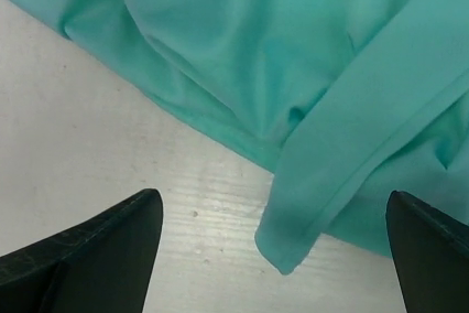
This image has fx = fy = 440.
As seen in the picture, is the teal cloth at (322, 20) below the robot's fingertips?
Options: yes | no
no
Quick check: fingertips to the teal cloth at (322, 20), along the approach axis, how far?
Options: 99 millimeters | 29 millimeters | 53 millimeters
99 millimeters
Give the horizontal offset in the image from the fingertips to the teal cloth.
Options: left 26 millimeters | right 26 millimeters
right 26 millimeters
